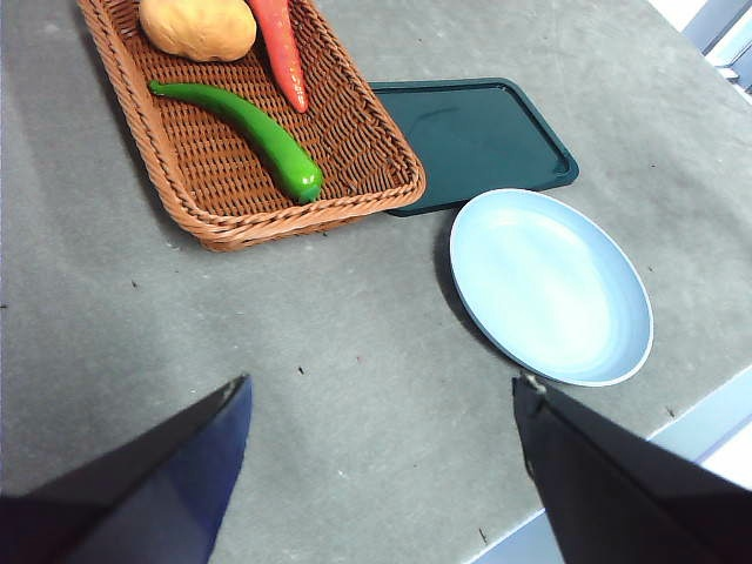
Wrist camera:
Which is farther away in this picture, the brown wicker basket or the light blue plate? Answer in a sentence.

The light blue plate, it's more distant.

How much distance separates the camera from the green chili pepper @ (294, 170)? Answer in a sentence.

The camera is 396 millimeters from the green chili pepper @ (294, 170).

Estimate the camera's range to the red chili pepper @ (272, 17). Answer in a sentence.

The depth is 454 millimeters.

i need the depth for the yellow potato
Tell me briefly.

422 millimeters.

